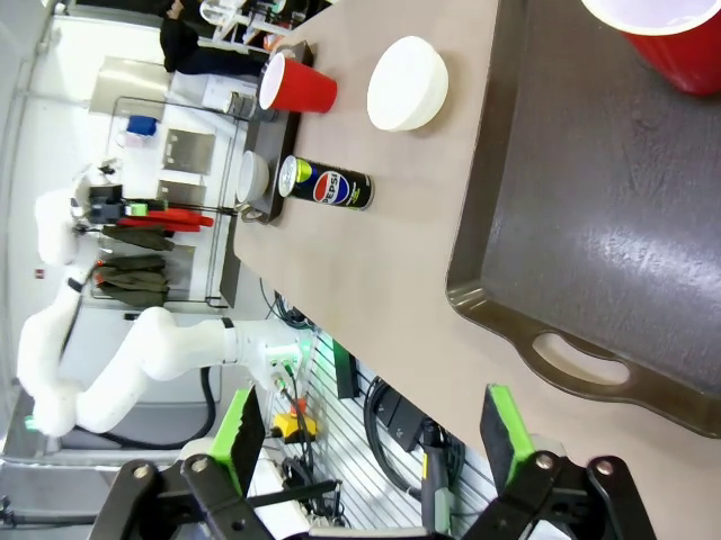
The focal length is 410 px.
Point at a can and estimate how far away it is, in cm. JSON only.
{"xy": [309, 180], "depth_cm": 48.0}
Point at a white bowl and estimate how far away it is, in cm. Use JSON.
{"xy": [409, 81], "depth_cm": 39.7}
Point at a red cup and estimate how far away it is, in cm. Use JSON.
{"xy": [291, 87], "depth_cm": 58.7}
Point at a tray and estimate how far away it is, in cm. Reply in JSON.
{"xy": [589, 236], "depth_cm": 27.6}
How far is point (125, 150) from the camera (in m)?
3.635
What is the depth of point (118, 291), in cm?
391.4
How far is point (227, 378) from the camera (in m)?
3.970
